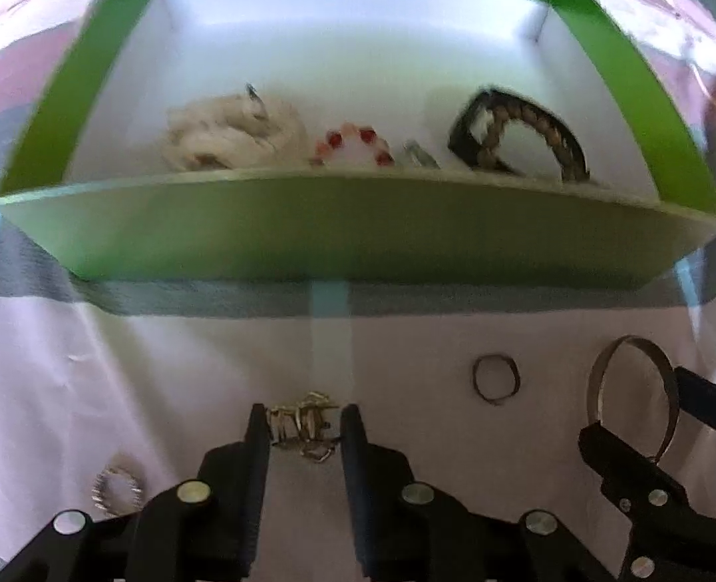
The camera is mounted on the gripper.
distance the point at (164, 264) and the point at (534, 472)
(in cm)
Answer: 16.8 centimeters.
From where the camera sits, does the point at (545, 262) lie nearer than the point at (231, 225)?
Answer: No.
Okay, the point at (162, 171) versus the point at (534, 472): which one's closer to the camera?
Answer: The point at (534, 472).
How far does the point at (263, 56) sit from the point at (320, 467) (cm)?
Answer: 22.6 centimeters.
